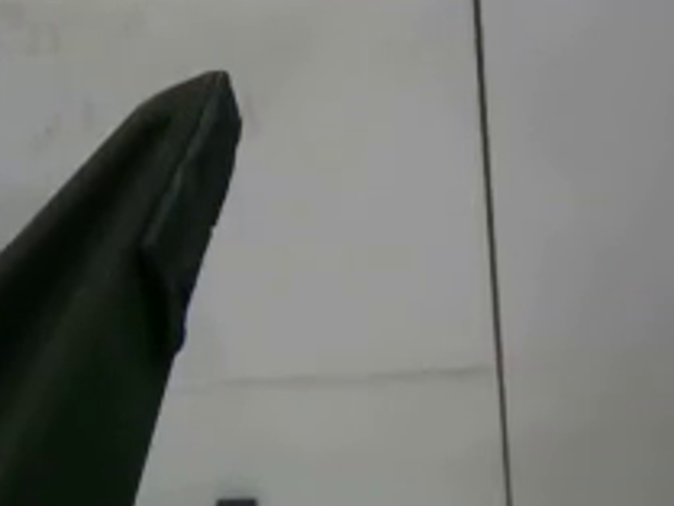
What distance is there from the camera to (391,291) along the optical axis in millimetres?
461

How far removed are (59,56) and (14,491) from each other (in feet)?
1.073

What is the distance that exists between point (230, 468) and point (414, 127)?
0.244 metres

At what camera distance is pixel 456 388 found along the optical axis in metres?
0.506

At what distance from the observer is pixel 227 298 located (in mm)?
474

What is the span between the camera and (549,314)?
46.3cm

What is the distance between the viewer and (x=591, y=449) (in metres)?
0.534

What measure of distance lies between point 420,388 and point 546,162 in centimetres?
15.0

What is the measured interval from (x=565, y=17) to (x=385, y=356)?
195 millimetres

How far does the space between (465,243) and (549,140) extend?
0.207 ft

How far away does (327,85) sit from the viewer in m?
0.385

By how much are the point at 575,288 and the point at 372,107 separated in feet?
0.414

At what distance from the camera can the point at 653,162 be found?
1.297 ft

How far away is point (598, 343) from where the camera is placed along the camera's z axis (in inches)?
18.63

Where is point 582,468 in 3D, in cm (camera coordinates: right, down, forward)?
(12.7, 11.2, 54.6)

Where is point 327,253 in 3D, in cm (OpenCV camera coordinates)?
(-0.2, 0.0, 44.8)

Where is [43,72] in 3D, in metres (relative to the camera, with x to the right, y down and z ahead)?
(-0.098, -0.064, 0.398)

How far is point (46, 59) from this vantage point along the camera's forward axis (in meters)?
0.393
